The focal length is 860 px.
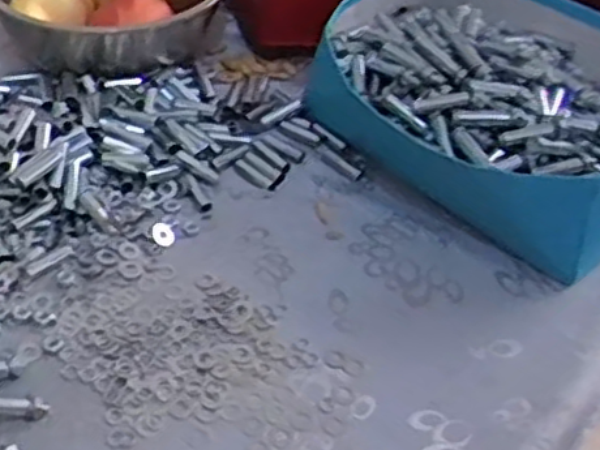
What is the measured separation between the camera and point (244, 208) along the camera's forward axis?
2.286 feet

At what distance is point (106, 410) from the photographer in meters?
0.547

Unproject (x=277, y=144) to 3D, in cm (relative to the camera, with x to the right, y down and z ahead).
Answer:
(-2.0, -7.0, 74.7)

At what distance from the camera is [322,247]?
0.674m

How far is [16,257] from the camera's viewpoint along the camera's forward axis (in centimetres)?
61.8

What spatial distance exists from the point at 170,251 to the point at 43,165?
0.117 metres

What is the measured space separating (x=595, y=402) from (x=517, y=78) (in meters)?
0.247

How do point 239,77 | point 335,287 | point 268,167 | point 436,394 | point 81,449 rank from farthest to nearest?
point 239,77
point 268,167
point 335,287
point 436,394
point 81,449

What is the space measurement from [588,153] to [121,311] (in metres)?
0.366

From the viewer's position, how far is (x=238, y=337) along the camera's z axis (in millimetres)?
601

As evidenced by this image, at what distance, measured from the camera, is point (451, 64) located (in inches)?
27.03

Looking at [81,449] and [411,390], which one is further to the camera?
[411,390]

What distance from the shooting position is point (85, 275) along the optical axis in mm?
625

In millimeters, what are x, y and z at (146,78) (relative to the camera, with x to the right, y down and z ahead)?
(-136, -130, 755)

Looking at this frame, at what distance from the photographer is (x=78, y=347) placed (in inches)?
22.81

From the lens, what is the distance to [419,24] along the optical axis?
74.1cm

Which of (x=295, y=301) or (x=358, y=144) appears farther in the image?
(x=358, y=144)

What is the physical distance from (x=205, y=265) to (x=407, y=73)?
22.1cm

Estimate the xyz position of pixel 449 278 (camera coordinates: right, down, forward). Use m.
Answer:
(0.111, 0.040, 0.657)

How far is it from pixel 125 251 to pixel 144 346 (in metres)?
0.092

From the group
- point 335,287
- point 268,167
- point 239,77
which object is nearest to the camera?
point 335,287

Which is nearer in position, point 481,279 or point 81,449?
point 81,449

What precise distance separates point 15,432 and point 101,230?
180mm
